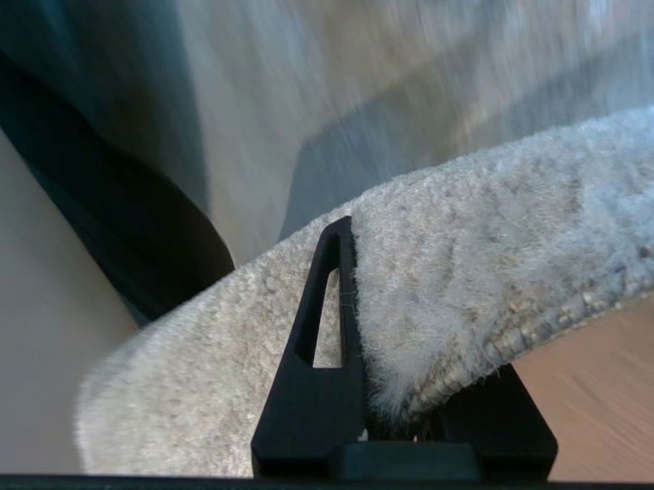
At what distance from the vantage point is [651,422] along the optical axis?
213 mm

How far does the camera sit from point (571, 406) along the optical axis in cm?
24.1

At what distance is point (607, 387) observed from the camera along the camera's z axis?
0.719ft

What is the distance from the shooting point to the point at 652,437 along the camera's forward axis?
21.8 cm

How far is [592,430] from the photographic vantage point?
9.51 inches

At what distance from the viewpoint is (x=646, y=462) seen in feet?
0.756

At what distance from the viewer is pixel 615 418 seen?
0.743ft
